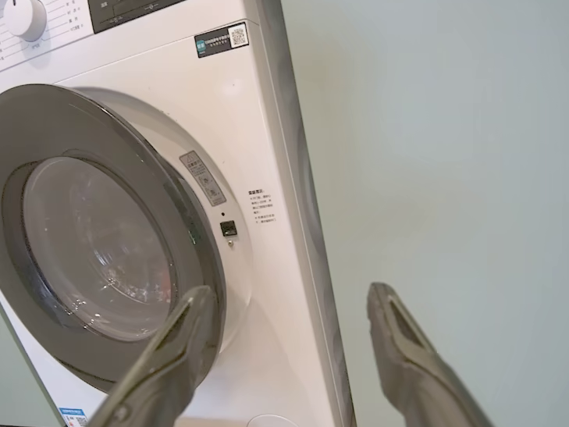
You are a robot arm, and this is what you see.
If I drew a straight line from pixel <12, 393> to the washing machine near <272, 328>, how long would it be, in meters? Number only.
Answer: 0.655
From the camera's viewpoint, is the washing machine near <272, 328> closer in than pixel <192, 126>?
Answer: no
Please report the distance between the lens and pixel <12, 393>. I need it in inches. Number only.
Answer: 31.6
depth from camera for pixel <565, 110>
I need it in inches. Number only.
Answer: 16.6
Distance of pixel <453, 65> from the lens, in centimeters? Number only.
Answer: 42.7
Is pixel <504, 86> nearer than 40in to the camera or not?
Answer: yes
